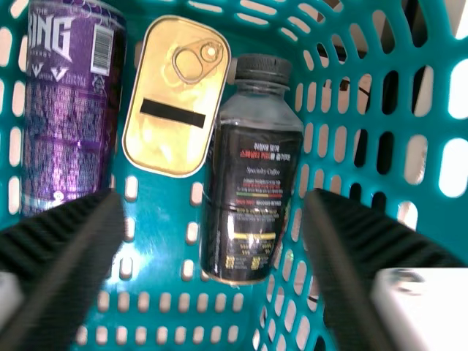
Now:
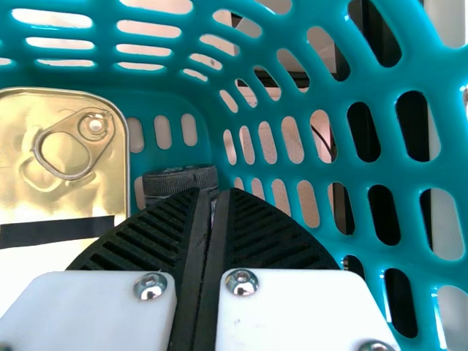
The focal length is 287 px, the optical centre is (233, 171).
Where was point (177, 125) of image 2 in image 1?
hidden
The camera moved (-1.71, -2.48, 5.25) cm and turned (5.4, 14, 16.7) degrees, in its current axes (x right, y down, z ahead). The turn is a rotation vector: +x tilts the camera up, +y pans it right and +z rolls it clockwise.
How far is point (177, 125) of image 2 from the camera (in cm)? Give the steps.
Same point in image 1: hidden, so can't triangulate
Depth by eye ≈ 18.0 cm
